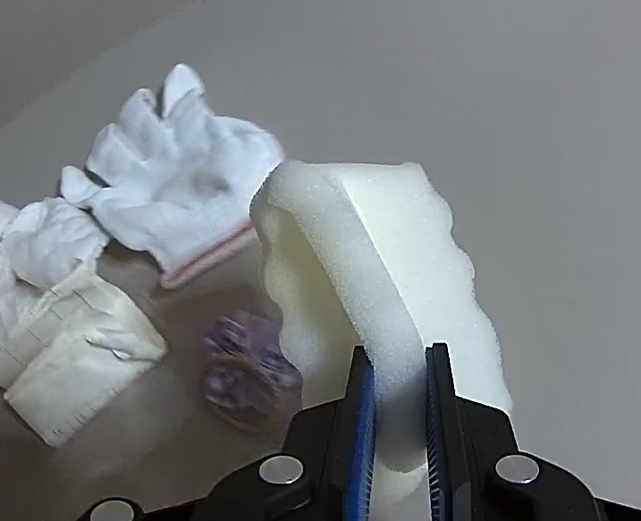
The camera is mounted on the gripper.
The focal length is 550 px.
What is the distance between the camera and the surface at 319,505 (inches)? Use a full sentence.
The surface at 319,505 lies at roughly 3.0 inches from the camera.
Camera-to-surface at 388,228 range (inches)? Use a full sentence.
The distance from the camera to the surface at 388,228 comes out to 5.1 inches.
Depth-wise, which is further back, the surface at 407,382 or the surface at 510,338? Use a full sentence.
Given the surface at 407,382 and the surface at 510,338, the farther one from the lens is the surface at 510,338.
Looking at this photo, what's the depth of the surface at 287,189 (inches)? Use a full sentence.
Measured from the camera, the surface at 287,189 is 5.1 inches away.
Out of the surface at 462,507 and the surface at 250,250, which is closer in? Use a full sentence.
Looking at the surface at 462,507 and the surface at 250,250, what sits nearer the lens is the surface at 462,507.
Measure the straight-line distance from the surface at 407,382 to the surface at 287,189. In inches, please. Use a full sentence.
In the real scene, the surface at 407,382 and the surface at 287,189 are separated by 2.1 inches, point to point.
